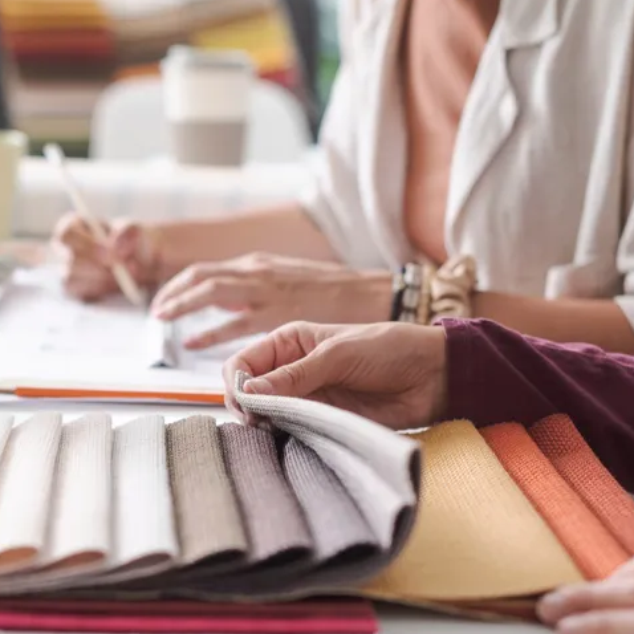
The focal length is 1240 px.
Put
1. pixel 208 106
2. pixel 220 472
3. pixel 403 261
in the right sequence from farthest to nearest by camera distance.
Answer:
pixel 208 106 > pixel 403 261 > pixel 220 472

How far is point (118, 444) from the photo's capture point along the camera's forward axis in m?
0.62

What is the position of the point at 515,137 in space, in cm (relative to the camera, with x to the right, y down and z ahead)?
(19, -17, 117)

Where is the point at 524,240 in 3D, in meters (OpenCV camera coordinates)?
(0.20, -0.07, 1.20)

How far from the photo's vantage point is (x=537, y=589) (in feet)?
1.60

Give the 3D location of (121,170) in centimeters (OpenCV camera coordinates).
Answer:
(-28, -21, 181)

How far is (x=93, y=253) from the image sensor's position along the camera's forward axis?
1.27m

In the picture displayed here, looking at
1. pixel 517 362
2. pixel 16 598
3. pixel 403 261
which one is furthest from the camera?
pixel 403 261

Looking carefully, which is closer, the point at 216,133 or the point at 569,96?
the point at 569,96

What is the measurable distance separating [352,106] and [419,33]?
0.39ft

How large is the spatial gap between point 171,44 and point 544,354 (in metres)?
2.70

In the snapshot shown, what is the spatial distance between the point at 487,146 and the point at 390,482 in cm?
74

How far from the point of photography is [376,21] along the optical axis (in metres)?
1.44

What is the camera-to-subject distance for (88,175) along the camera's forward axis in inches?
68.9

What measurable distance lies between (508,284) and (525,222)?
0.07 m

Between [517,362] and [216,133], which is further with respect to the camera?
[216,133]

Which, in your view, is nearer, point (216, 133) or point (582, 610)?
point (582, 610)

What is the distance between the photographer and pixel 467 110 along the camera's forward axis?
120 centimetres

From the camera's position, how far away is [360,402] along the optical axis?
2.41 ft

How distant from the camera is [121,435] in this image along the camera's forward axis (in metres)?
0.64

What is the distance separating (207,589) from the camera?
18.5 inches

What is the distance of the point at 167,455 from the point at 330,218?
890mm

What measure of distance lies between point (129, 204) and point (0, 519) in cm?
120
